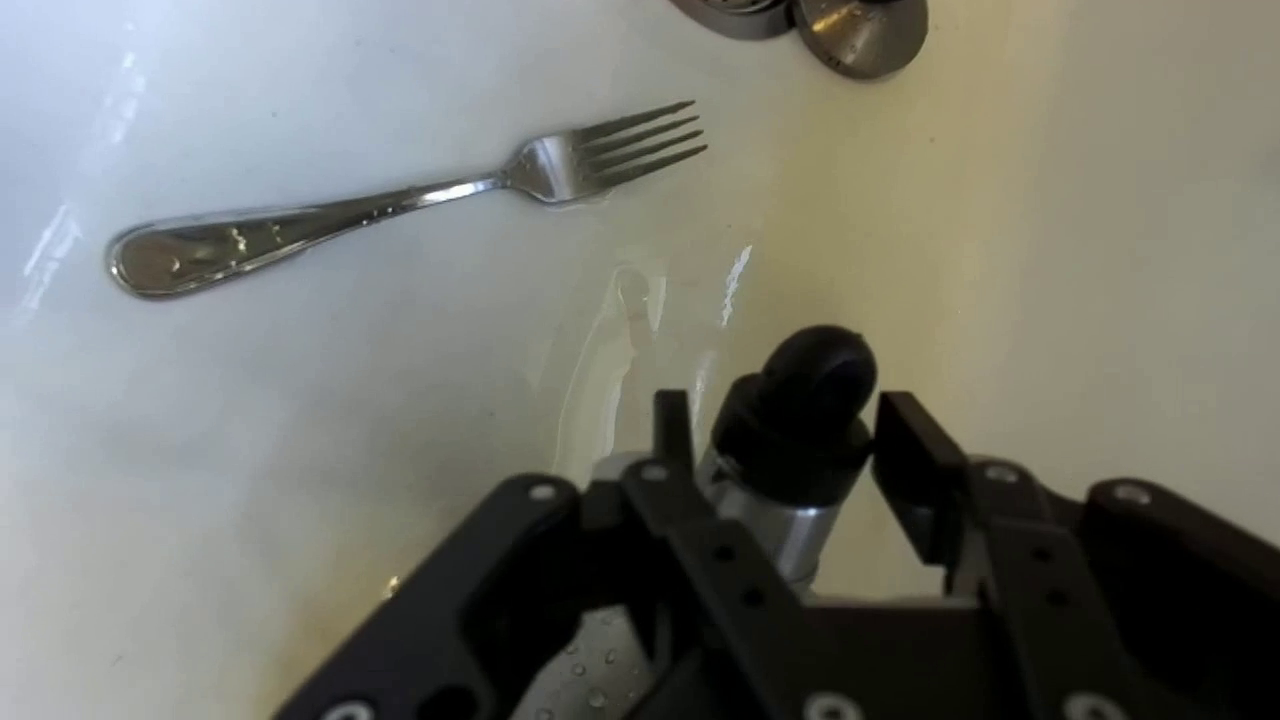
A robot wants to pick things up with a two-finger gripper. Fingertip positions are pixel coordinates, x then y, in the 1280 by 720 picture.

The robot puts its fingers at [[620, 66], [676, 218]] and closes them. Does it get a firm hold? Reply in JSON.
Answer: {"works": true}

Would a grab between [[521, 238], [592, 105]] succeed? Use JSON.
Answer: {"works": false, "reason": "slips"}

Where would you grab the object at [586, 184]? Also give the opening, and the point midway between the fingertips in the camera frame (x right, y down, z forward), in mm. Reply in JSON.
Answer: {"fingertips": [[618, 65], [668, 225]], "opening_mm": 69, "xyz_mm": [-1, -91, 309]}

